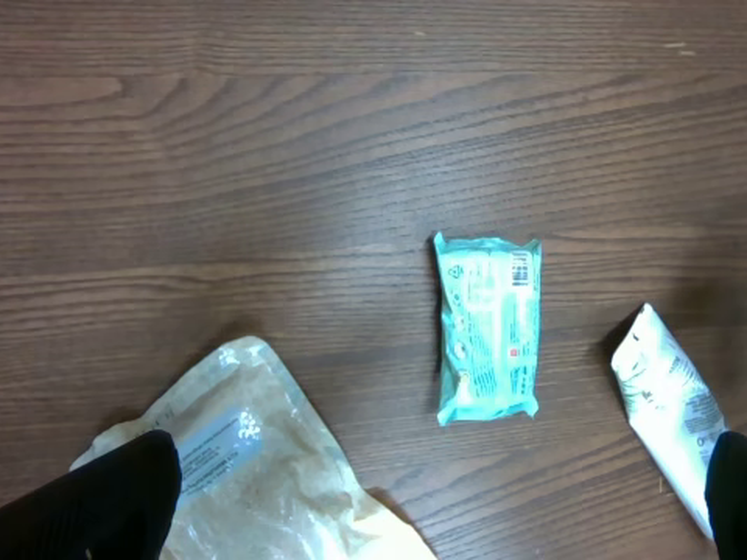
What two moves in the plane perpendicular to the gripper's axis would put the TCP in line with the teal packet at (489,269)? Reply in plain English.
Move the gripper 3.7 centimeters to the right and 7.4 centimeters down.
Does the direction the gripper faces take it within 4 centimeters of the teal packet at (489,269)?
No.
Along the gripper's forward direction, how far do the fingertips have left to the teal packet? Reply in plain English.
24.5 centimeters.
